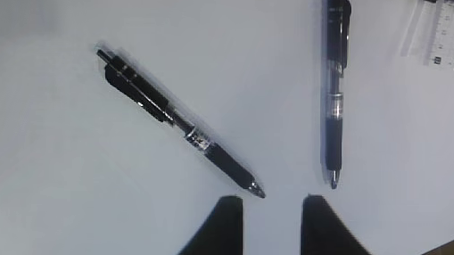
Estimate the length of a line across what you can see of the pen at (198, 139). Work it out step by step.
Real size ≈ 14.3 cm
Endpoints: (100, 57), (264, 194)
Size in the image = √((264 − 100)² + (194 − 57)²) = 214 px
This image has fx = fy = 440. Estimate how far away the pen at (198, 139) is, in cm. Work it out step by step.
Distance from the camera = focal length × real size ÷ size in the image = 440 × 14.3 ÷ 214 = 29.4 cm
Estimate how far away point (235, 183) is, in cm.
31.2
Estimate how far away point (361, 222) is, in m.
0.346
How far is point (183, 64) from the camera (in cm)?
28.3
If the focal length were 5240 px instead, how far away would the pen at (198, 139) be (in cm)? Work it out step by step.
Distance from the camera = focal length × real size ÷ size in the image = 5240 × 14.3 ÷ 214 = 350.1 cm
